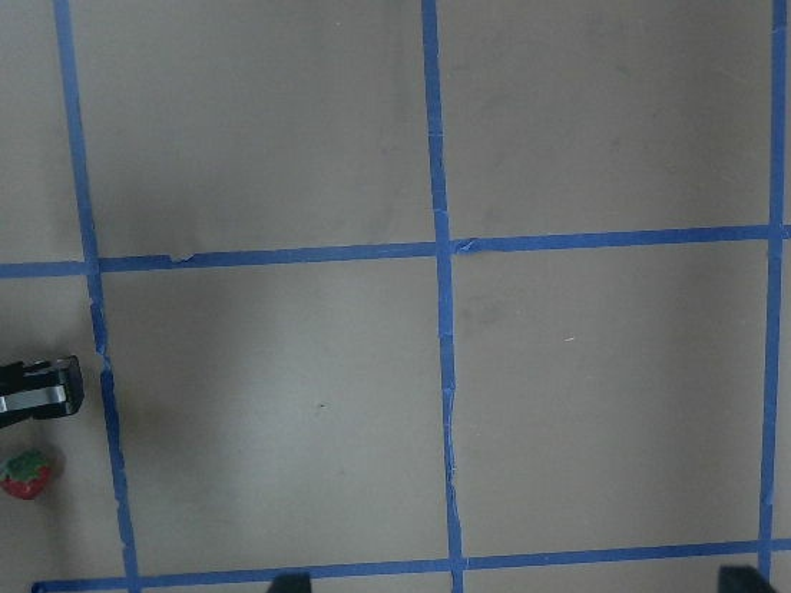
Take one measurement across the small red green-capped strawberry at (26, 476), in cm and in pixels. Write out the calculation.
Actual size ≈ 3.0 cm
Endpoints: (10, 460), (41, 490)
Size in pixels = √((41 - 10)² + (490 - 460)²) = 43 px
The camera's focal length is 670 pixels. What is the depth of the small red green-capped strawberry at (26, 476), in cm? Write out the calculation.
Depth = focal length · actual size / size in pixels = 670 · 3.0 / 43 = 46.7 cm
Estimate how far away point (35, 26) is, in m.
0.433
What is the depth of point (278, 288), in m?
0.468
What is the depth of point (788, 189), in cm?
46.6
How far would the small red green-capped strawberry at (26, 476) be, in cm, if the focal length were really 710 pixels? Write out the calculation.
Depth = focal length · actual size / size in pixels = 710 · 3.0 / 43 = 49.5 cm
